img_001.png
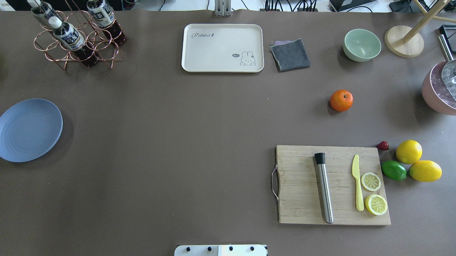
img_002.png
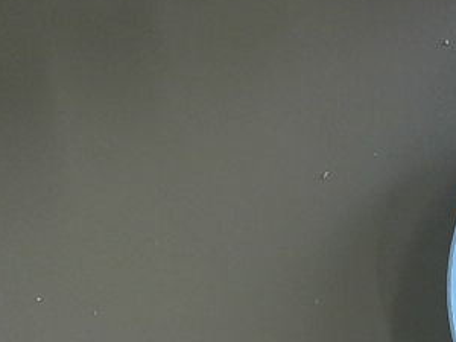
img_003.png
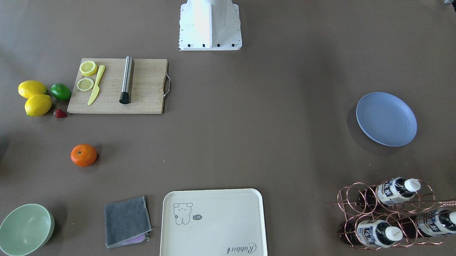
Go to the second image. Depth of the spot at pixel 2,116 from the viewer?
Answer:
37.1 cm.
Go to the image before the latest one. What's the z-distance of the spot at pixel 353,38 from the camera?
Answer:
37.0 cm.
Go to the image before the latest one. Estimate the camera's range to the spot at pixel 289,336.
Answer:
35.8 cm.
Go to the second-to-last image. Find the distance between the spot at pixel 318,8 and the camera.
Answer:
37.1 cm.
